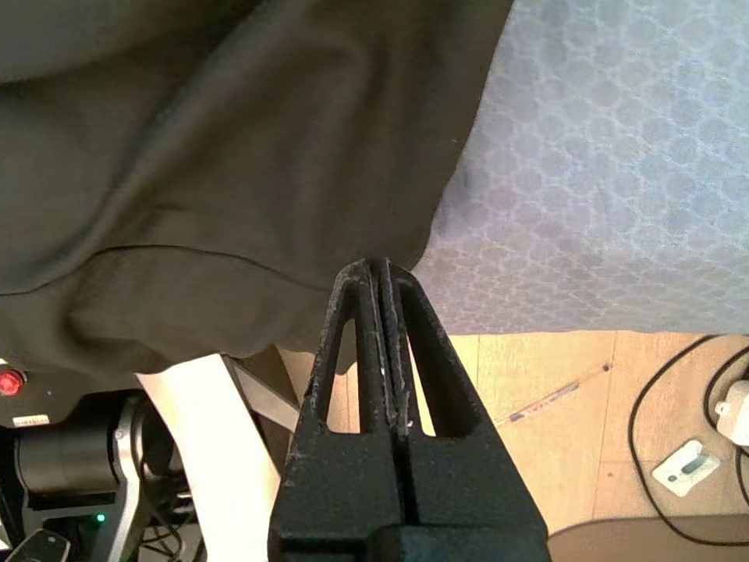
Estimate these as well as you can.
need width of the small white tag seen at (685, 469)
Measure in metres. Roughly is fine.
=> 0.08 m
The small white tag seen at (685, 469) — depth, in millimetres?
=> 767 mm
